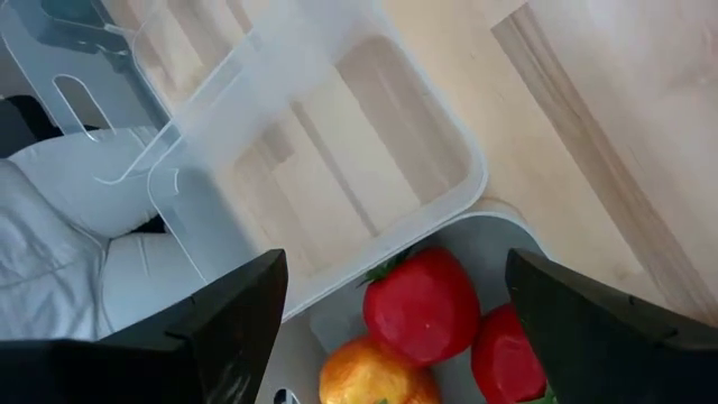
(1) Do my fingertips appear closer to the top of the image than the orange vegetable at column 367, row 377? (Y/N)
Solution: Y
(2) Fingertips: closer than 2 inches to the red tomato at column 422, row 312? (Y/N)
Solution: N
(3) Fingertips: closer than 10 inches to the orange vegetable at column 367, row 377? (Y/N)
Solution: Y
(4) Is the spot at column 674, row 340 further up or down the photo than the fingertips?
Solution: down
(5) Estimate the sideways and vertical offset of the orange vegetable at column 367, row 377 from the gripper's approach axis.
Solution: 0.3 inches to the left / 4.8 inches down
